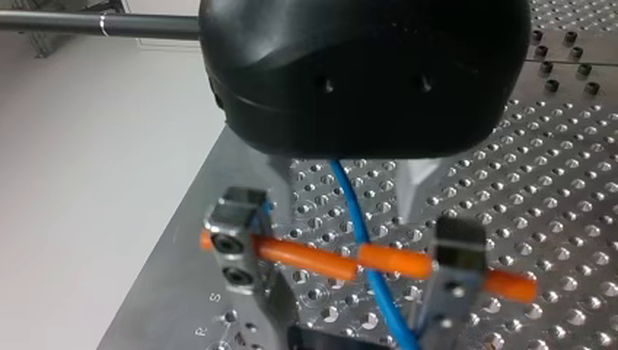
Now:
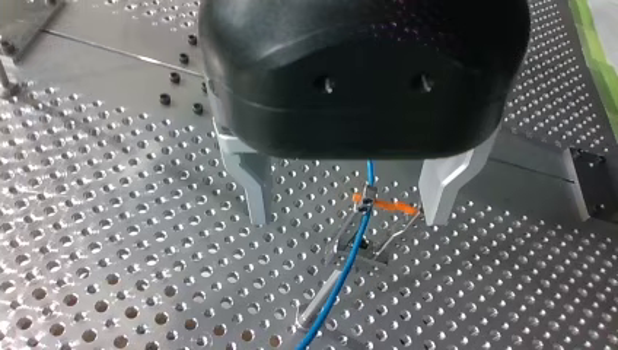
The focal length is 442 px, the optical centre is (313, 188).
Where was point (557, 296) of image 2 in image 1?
out of view
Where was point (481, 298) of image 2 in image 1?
out of view
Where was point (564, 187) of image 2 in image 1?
out of view
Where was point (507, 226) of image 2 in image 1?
out of view
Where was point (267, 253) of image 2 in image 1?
out of view
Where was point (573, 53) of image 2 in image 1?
out of view
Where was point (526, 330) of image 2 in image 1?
out of view
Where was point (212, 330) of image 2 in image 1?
out of view
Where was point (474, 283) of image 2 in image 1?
out of view
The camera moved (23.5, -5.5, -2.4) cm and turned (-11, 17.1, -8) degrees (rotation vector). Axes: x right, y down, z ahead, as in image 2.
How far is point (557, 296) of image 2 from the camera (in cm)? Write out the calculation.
In image 1: out of view, so can't triangulate
Depth ≈ 40.4 cm
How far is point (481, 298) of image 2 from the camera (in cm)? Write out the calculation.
In image 1: out of view, so can't triangulate
Depth ≈ 37.8 cm
